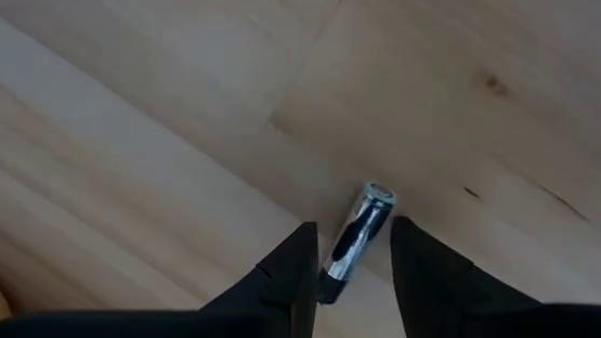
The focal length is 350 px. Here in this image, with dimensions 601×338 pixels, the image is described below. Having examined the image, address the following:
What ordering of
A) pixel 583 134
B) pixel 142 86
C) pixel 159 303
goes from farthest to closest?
1. pixel 159 303
2. pixel 142 86
3. pixel 583 134

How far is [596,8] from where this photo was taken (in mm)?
72

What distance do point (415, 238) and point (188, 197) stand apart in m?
0.073

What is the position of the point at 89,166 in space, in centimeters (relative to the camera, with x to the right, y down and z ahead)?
(-7.3, -0.1, 12.3)

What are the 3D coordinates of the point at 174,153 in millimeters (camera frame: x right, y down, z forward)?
(-39, -5, 112)

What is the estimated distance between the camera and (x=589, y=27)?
0.073 metres

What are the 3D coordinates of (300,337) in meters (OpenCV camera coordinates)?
(0.000, 0.035, 0.073)

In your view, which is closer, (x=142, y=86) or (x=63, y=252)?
(x=142, y=86)

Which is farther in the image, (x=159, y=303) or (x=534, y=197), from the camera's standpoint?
(x=159, y=303)

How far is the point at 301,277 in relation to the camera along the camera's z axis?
7.1 centimetres

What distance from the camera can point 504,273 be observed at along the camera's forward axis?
0.099 m

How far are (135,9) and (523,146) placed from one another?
10.9cm

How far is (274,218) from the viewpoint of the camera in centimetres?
11.2

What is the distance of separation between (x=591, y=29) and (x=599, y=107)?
0.058 feet

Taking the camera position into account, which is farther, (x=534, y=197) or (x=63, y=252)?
(x=63, y=252)

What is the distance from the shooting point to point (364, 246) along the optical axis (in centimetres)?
10.4

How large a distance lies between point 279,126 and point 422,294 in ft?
0.187

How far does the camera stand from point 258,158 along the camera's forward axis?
106mm

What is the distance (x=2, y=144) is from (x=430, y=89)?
0.481 ft

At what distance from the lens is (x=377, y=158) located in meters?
0.096

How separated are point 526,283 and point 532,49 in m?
0.065

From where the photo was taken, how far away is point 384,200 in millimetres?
99

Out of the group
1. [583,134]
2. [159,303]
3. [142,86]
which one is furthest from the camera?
[159,303]
